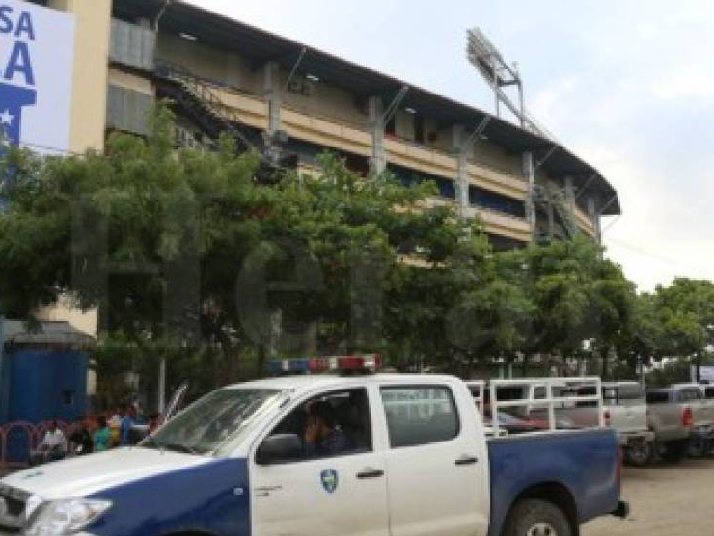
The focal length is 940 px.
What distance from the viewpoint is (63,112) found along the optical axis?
30.9 meters

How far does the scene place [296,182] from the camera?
55.2ft

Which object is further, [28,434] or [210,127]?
[210,127]

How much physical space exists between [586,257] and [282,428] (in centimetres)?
1780

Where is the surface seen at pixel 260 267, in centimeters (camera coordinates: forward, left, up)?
(1422, 146, 1)

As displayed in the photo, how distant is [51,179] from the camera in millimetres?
13364

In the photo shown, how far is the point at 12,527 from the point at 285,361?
288 centimetres

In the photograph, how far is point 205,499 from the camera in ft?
19.3

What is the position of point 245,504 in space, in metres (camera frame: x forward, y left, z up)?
(6.03, 0.71, -1.50)

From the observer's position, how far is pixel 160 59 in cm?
3703

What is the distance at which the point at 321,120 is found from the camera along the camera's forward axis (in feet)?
139

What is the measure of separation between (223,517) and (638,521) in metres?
7.44

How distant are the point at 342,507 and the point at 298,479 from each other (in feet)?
1.27

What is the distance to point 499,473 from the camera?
24.2 feet

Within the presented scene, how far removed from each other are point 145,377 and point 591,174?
42.2m

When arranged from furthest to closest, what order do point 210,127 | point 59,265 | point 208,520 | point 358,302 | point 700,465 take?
point 210,127 > point 700,465 > point 358,302 > point 59,265 > point 208,520

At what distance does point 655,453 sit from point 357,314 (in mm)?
7639

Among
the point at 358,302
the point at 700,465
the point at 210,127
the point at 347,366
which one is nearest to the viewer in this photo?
the point at 347,366

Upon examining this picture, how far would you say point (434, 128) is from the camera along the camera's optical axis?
5118 centimetres

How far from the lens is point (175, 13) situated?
118 ft

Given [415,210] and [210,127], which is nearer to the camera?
[415,210]

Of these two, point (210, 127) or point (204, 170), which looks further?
point (210, 127)

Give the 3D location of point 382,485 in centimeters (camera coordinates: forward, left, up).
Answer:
(666, -17, -151)
